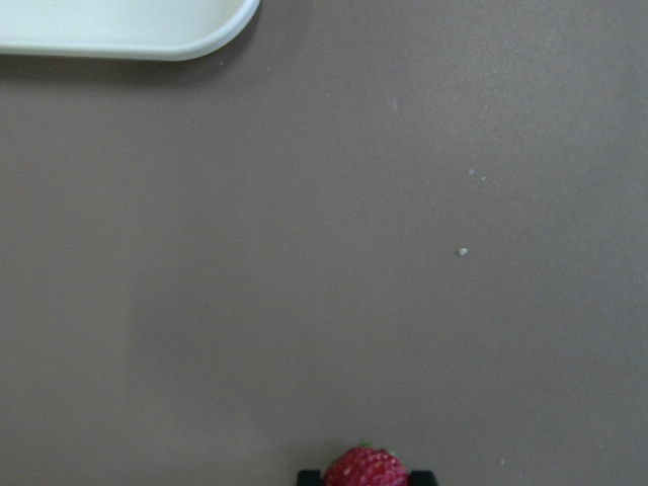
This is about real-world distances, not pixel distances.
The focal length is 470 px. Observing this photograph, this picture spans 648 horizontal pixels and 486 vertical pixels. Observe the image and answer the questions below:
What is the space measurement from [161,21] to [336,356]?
155mm

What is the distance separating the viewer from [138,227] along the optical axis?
190mm

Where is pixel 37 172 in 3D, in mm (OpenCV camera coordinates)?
(-121, -29, 198)

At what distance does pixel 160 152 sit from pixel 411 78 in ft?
0.347

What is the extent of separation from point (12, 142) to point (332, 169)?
0.139 metres

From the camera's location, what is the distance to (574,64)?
17.5 cm

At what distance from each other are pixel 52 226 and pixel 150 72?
0.250 ft

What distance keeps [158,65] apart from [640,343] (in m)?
0.213

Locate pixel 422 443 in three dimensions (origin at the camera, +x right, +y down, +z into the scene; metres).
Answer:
(0.036, 0.073, 0.169)

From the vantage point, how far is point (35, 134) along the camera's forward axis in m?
0.199

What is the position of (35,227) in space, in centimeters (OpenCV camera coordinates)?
(-12.1, -0.6, 19.5)

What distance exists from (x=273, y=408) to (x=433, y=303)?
0.236 feet

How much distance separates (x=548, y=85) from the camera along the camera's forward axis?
0.177 metres

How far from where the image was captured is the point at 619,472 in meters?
0.160

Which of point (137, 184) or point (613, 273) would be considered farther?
point (137, 184)

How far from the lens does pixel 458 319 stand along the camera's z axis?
0.172m

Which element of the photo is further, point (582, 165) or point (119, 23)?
point (119, 23)

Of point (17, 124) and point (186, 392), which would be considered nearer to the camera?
point (186, 392)

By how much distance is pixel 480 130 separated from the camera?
0.178 m

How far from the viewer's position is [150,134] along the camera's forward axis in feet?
0.635

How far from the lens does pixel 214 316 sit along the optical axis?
0.182m
